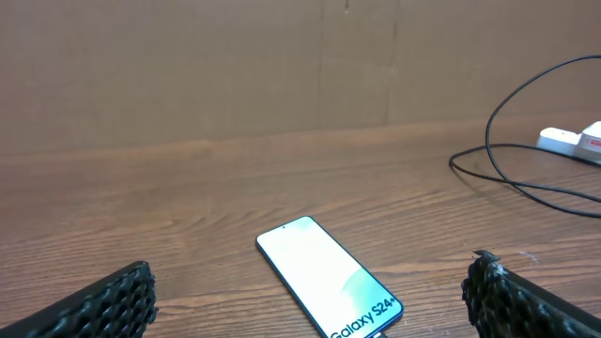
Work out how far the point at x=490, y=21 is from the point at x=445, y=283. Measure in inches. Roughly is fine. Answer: 22
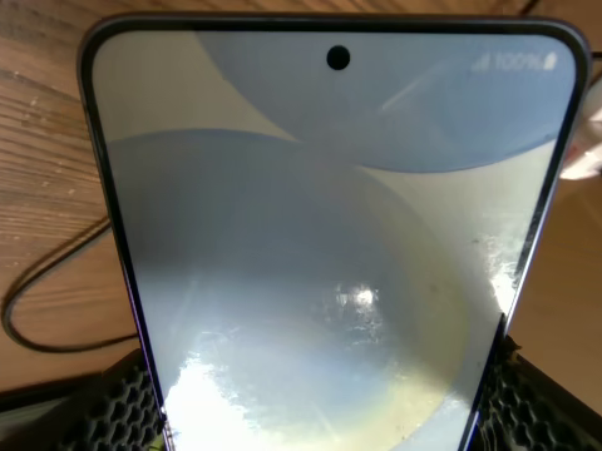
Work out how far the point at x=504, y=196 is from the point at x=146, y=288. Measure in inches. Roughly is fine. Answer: 3
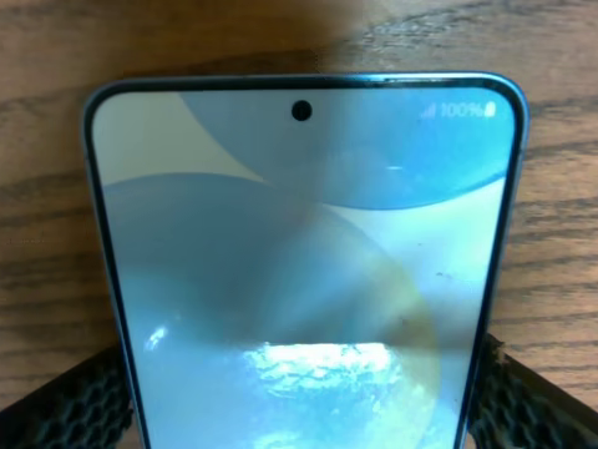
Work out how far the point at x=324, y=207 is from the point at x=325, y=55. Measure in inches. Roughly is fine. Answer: 1
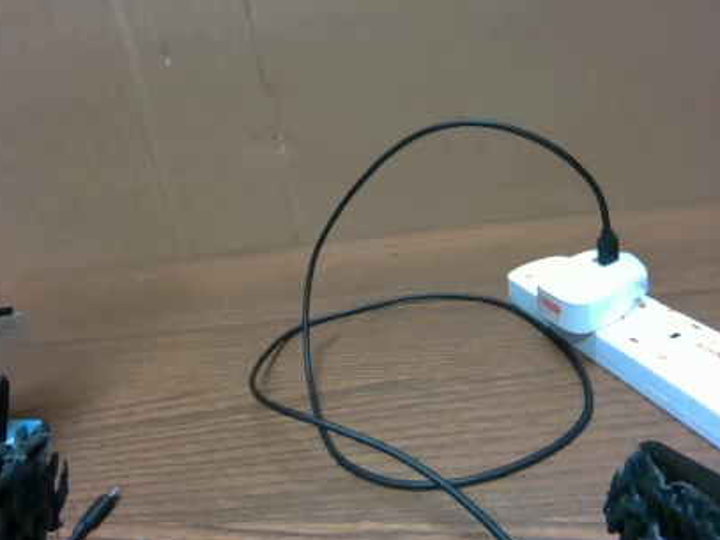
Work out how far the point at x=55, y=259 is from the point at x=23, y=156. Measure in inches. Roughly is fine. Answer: 5
